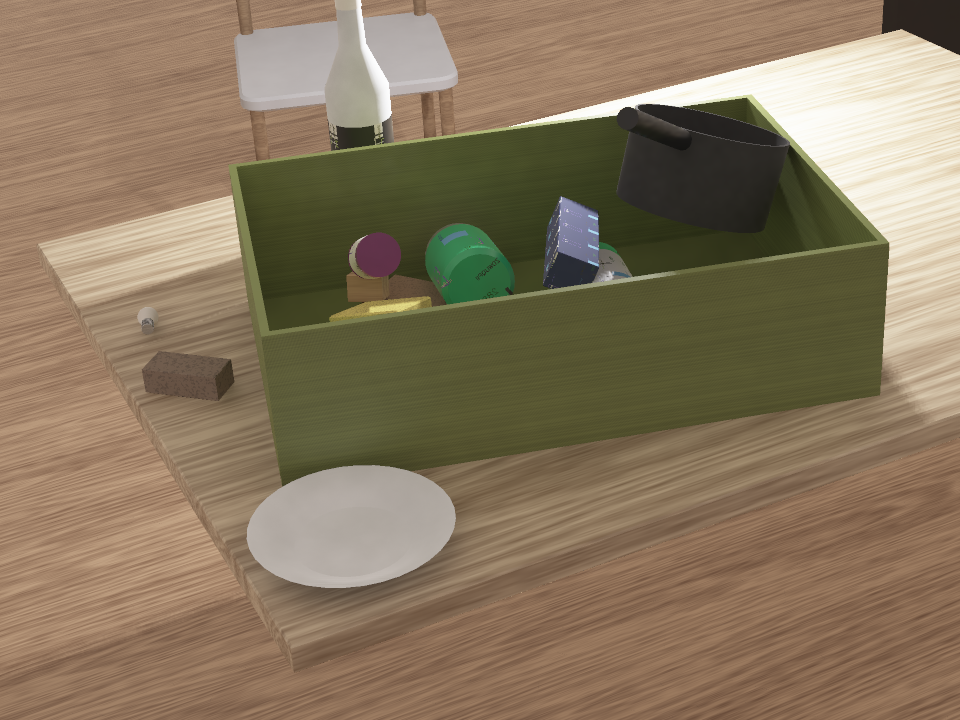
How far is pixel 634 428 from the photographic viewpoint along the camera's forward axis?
5.626 feet

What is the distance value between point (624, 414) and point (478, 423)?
145 millimetres

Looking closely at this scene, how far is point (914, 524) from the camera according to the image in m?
2.89

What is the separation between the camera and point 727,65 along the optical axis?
4.72 m

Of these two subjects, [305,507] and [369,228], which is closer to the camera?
[305,507]

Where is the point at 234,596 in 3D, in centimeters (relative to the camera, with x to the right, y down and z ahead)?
(-39.6, 38.2, 283.5)

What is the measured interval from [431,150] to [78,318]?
456 millimetres

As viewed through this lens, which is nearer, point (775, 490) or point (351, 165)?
point (775, 490)

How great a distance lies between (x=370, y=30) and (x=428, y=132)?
0.994 feet

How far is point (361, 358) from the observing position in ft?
5.30

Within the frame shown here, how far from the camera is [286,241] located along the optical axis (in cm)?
197.6

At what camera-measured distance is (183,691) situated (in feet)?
8.66

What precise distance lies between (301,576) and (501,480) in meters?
0.23

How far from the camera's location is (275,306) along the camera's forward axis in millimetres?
1989

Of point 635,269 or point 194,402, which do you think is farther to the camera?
point 635,269

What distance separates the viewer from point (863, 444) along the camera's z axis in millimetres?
1680

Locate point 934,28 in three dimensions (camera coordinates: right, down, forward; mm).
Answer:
(1096, -799, 4233)
